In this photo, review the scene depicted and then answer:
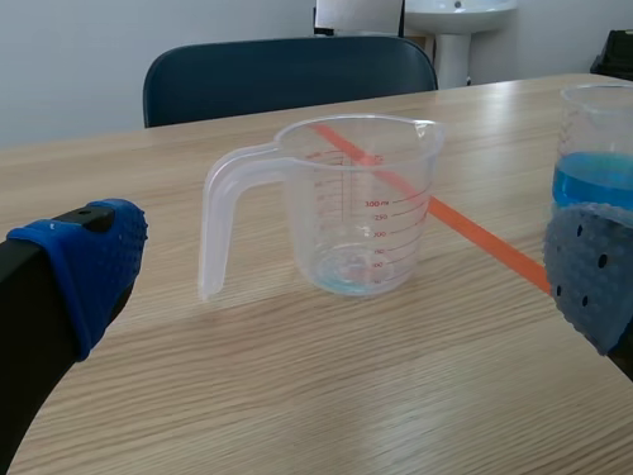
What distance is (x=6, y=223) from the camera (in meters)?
0.382

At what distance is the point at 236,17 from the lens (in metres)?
1.644

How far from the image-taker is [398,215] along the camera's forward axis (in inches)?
10.26

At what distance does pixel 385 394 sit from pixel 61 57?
1473mm

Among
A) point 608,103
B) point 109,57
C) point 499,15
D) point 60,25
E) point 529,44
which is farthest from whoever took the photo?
point 529,44

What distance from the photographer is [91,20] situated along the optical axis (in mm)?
1366

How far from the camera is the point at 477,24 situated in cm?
221.4

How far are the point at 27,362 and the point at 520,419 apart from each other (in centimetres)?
20.1

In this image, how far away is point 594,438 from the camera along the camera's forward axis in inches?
8.16

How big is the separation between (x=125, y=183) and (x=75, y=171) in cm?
7.0

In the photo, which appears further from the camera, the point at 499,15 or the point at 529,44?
the point at 529,44

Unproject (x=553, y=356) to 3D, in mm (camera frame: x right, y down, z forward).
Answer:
(117, 59, 249)

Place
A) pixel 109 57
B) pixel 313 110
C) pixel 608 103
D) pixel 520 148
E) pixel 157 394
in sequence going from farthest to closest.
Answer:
pixel 109 57 → pixel 313 110 → pixel 520 148 → pixel 608 103 → pixel 157 394

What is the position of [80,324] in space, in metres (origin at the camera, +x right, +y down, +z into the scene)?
(-0.044, 0.016, 0.091)

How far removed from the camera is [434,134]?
282 mm

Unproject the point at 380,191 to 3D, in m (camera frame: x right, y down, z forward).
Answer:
(0.031, -0.022, 0.246)

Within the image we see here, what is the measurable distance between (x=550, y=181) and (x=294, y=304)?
28.2cm

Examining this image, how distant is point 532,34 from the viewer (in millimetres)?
2404

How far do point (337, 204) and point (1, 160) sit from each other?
43.9cm

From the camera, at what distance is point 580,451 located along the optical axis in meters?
0.202

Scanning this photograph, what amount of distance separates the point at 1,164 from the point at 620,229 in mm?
567

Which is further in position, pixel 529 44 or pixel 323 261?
pixel 529 44

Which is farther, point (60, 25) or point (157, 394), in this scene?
point (60, 25)
